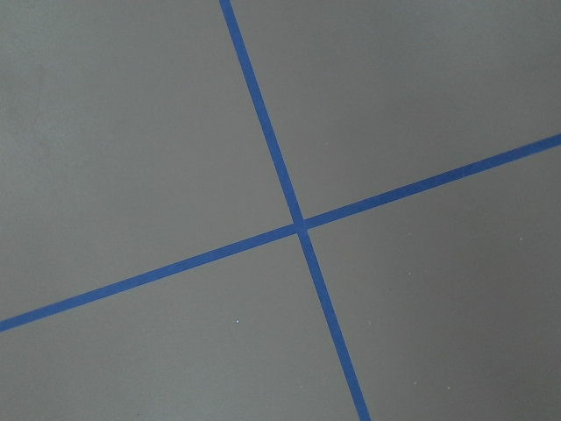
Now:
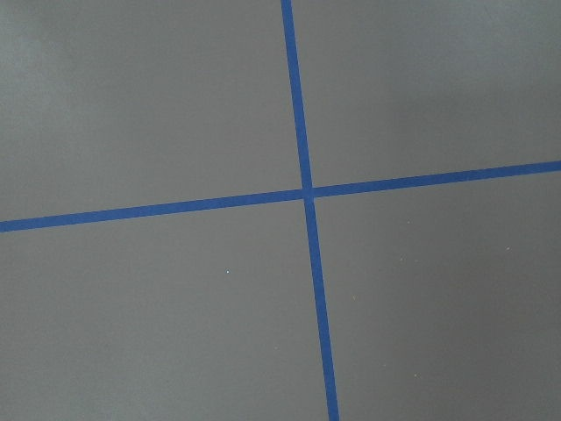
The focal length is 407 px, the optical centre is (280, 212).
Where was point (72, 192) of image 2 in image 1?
[72, 274]
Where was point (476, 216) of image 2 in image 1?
[480, 212]
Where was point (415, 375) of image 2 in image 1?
[449, 387]
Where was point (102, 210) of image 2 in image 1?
[104, 286]
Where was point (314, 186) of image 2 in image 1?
[305, 218]
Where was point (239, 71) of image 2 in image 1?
[205, 119]
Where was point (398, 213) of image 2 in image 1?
[397, 227]
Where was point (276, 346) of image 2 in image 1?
[301, 385]
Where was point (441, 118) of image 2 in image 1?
[422, 119]
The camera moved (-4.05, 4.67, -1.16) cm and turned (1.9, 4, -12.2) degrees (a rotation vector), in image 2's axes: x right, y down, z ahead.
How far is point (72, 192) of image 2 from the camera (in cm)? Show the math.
In image 1: (72, 274)
Lens distortion: small
Corrected for the turn = (72, 274) rotated by (-1.9, -4, 12.2) degrees = (24, 240)
Disparity in x = 24 − 72 = -48 px
Pixels from centre = 24 − 280 = -256 px
Depth = (focal length × move right − pixels from centre × move ahead) / disparity = (407 × (-4.05) − (-256) × (-1.16)) / (-48) = (-1648.35 − 296.96) / (-48) = -1945.31 / (-48) = 40.5 cm
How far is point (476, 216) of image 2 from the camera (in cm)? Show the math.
In image 1: (480, 212)
Lens distortion: small
Corrected for the turn = (480, 212) rotated by (-1.9, -4, 12.2) degrees = (441, 263)
Disparity in y = 263 − 216 = 47 px
Pixels from centre = 263 − 212 = 51 px
Depth = (focal length × move down − pixels from centre × move ahead) / disparity = (407 × 4.67 − 51 × (-1.16)) / 47 = (1900.69 − (-59.16)) / 47 = 1959.85 / 47 = 41.7 cm
